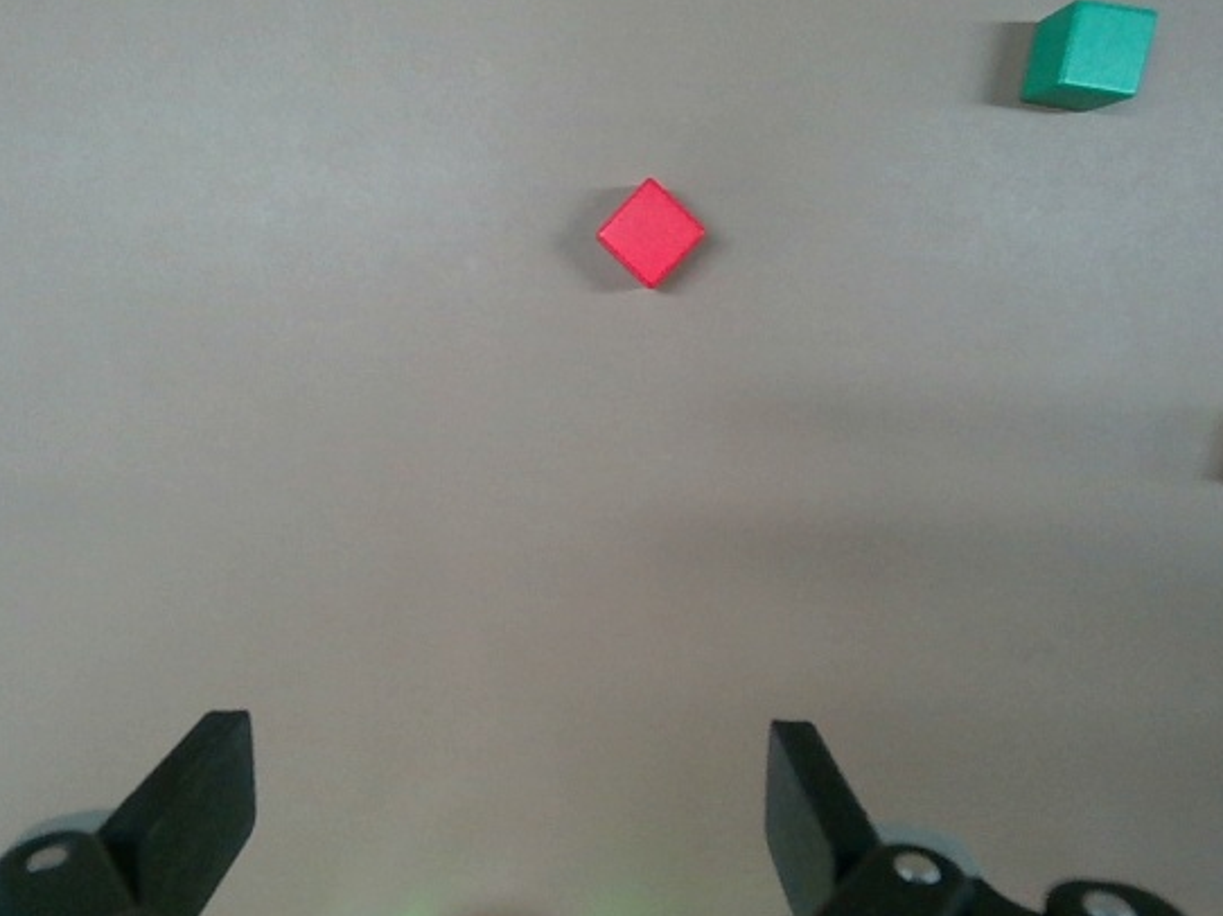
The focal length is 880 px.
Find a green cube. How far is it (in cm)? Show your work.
Location: (1088, 50)
Edge pixels: (1078, 108), (1099, 2)
Span in the image = √((1099 - 1078)² + (108 - 2)²) = 108 px
True span ≈ 6.2 cm
Depth = focal length · true span / span in the image = 880 · 6.2 / 108 = 50.5 cm
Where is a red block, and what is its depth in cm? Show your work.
Location: (653, 231)
Edge pixels: (621, 262), (680, 203)
Span in the image = √((680 - 621)² + (262 - 203)²) = 83 px
True span ≈ 5.1 cm
Depth = focal length · true span / span in the image = 880 · 5.1 / 83 = 54.1 cm
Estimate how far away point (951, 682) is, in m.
0.652
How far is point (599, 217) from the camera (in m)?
0.593
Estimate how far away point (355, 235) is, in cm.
59.8
